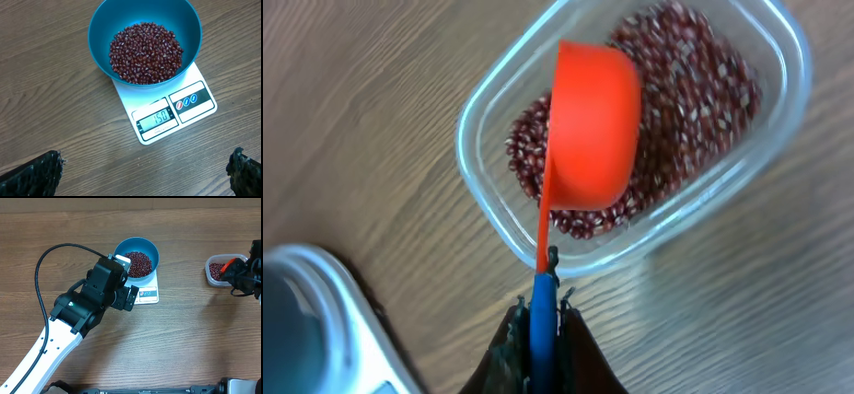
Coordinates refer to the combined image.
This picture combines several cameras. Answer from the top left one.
The separation between the fingertips and the bowl at (100, 32) measures 0.249 m.
The gap from the gripper tips to the scale at (191, 103) is around 0.235 m.
Counting only the direction the gripper points, the display at (157, 117) is ahead of the jaw tips by 0.195 m.
For the fingers to line up with the display at (157, 117), the hand should shift 0.019 m right.
